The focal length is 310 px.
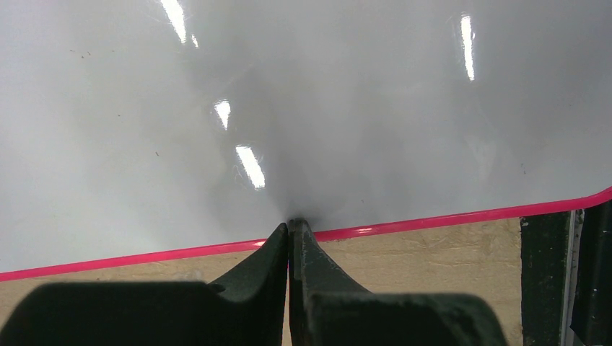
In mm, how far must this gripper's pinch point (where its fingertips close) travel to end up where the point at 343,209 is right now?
25

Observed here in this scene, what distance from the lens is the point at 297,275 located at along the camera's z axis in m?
0.085

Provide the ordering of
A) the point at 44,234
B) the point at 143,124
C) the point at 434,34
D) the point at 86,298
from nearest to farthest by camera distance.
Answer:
the point at 86,298 → the point at 434,34 → the point at 143,124 → the point at 44,234

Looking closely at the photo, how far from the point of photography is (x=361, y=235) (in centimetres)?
15.2

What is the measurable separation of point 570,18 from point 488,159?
0.183 feet

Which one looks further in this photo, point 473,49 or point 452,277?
point 452,277

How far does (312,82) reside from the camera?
0.120 meters

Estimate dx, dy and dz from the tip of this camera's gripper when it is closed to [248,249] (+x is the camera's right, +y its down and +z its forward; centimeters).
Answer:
(-2.4, 1.3, 1.1)

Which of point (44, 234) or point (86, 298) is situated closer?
point (86, 298)

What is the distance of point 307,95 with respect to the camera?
12.3 centimetres

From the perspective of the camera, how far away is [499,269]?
16.3cm

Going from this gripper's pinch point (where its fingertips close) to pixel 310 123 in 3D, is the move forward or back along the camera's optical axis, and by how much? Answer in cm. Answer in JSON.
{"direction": "back", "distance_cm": 2.0}

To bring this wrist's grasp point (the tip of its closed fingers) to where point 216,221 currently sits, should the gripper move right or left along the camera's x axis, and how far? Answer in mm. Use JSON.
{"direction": "left", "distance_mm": 39}

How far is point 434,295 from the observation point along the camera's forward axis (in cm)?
3.3

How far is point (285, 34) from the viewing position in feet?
0.370

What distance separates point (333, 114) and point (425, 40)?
0.141 ft

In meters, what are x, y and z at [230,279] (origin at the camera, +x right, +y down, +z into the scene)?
(-0.021, 0.028, 0.082)

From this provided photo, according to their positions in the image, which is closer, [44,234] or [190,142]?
[190,142]

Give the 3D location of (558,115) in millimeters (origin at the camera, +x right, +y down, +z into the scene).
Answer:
(98, -24, 121)

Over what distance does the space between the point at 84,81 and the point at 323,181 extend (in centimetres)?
10.7

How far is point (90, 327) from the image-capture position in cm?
3.0

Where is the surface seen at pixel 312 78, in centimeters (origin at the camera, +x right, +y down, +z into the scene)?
(0.0, -3.8, 11.9)

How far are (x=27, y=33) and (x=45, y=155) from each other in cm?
5.2

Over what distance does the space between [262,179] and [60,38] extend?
0.094m

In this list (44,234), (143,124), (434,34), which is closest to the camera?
(434,34)

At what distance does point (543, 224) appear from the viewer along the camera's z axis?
0.150m

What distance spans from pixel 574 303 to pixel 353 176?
0.153 m
